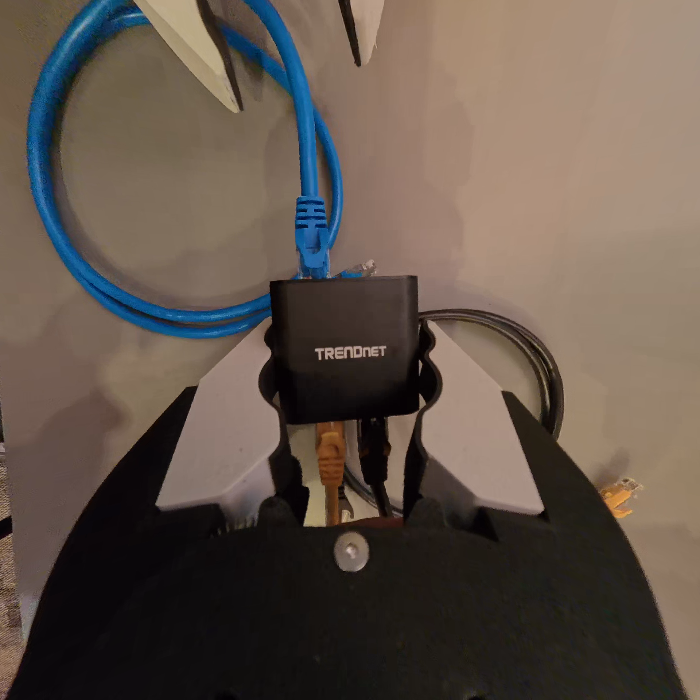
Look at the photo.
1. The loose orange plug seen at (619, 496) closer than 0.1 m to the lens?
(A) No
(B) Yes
(A)
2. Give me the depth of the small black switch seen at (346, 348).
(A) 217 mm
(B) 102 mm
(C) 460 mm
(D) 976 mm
(B)
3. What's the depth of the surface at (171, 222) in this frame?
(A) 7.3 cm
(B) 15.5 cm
(B)
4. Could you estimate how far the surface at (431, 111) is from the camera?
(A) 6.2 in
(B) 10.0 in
(A)
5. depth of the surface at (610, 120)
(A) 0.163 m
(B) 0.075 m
(A)
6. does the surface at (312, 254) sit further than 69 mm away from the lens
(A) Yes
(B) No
(A)
